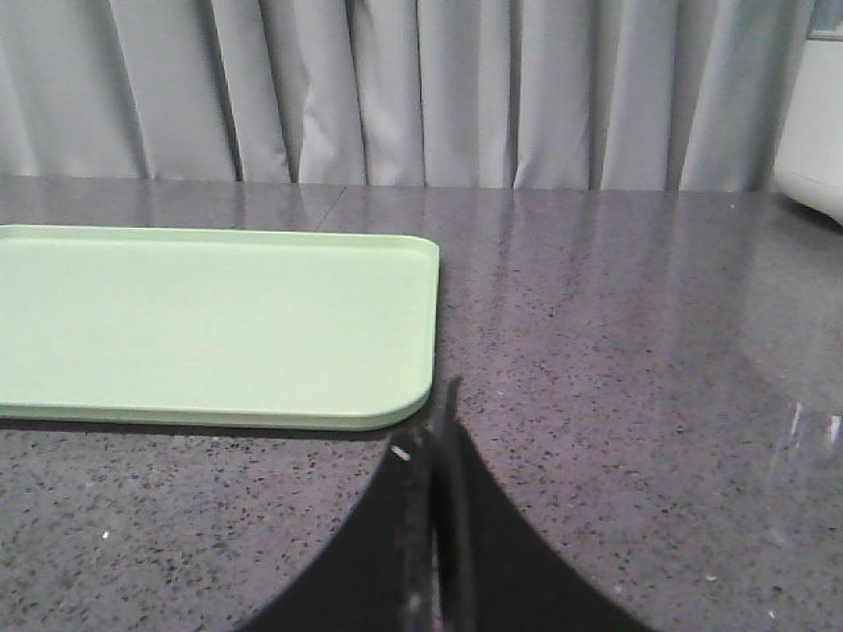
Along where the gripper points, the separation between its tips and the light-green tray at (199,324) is 0.26 m.
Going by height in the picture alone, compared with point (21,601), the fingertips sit higher.
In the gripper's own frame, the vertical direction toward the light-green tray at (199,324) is down.
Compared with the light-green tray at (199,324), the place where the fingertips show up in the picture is lower.
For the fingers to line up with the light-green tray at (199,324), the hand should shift 0.13 m to the left.
